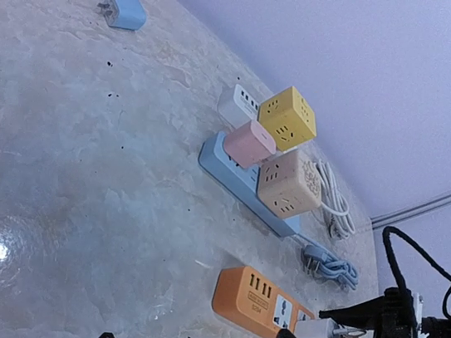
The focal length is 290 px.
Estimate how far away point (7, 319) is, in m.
0.15
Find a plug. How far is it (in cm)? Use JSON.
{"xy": [237, 107], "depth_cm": 37.5}
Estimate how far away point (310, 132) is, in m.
0.36
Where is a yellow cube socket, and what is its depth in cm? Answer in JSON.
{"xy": [286, 115], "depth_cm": 35.4}
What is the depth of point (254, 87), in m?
0.50
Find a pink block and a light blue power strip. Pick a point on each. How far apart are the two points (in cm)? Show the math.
Pink block: at (249, 144), depth: about 30.2 cm
Light blue power strip: at (239, 180), depth: about 32.5 cm
Difference across the image: about 3.7 cm
Depth difference = 32.5 - 30.2 = 2.3 cm
Distance = sqrt(difference across the image^2 + depth difference^2) = sqrt(3.7^2 + 2.3^2) = 4.4 cm
